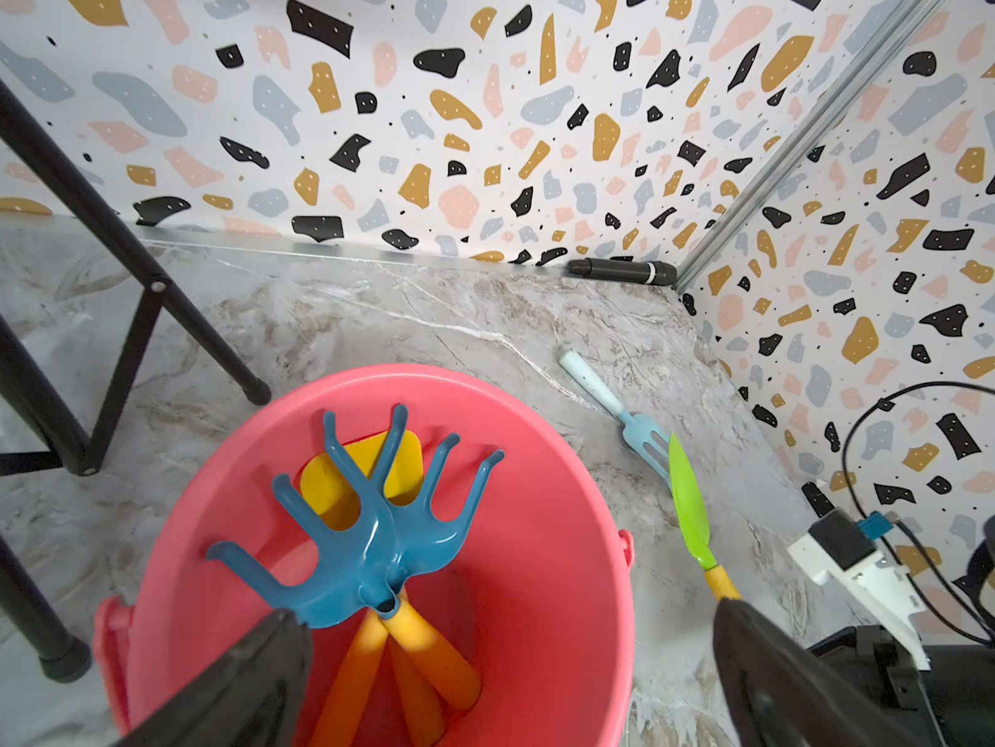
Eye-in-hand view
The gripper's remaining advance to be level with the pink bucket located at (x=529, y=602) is 0.129 m.
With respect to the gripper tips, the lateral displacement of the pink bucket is 0.012 m right.
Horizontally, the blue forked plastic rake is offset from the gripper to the left.
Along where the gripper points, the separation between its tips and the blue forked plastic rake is 0.128 m.
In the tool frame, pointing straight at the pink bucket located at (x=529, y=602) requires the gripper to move down.
